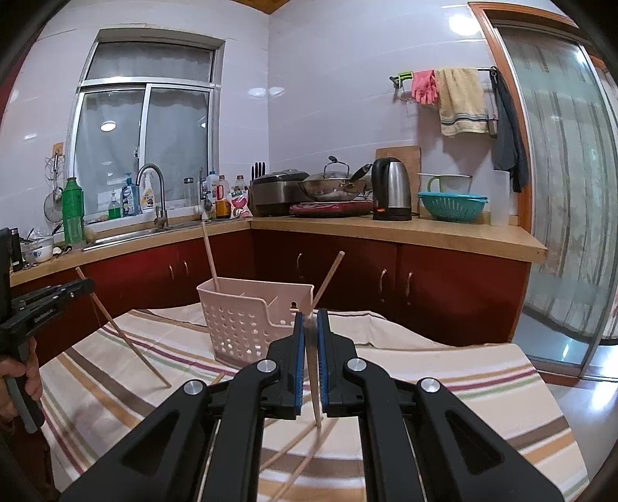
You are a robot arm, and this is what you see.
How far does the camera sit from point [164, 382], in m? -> Maybe 0.313 meters.
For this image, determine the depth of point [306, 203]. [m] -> That's 1.052 meters.
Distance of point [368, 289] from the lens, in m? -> Maybe 0.727 meters.
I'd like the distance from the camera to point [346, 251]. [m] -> About 0.756 meters from the camera.
